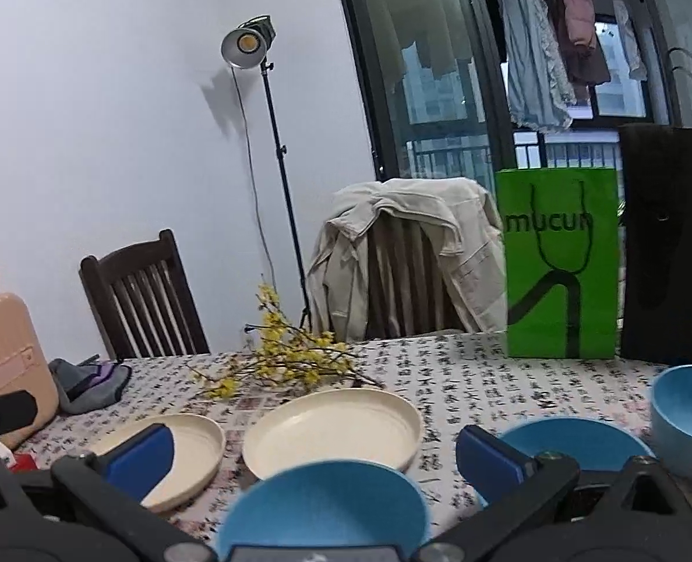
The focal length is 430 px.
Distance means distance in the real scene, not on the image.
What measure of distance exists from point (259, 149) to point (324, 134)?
303 mm

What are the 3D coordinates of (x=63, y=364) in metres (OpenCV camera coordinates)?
(-0.522, 0.144, 0.668)

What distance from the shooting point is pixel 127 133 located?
1.190 metres

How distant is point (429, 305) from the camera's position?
1.385 m

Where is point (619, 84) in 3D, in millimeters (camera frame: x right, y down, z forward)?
(2496, -1851, 3070)

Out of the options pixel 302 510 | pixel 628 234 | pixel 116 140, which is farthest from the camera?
pixel 116 140

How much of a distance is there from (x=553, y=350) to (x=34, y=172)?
44.54 inches

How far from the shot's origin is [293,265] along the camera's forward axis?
6.524 feet

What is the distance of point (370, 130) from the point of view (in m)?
1.996

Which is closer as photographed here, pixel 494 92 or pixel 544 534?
pixel 544 534

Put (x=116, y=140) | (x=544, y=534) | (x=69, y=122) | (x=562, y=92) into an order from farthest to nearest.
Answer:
(x=562, y=92) → (x=116, y=140) → (x=69, y=122) → (x=544, y=534)

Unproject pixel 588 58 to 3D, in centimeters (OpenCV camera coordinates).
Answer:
(180.5, -169.2, 254.3)

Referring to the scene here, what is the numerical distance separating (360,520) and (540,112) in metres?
2.702

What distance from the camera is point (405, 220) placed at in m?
1.350

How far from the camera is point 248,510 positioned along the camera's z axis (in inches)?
11.85

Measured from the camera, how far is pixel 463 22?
186.3cm

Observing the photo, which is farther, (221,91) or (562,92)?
(562,92)

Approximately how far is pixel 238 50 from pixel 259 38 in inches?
3.99

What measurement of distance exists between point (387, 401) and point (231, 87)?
1.899m

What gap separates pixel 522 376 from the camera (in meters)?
0.571

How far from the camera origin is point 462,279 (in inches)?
50.85

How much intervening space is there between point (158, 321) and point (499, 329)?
1.051m

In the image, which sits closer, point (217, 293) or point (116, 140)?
point (116, 140)
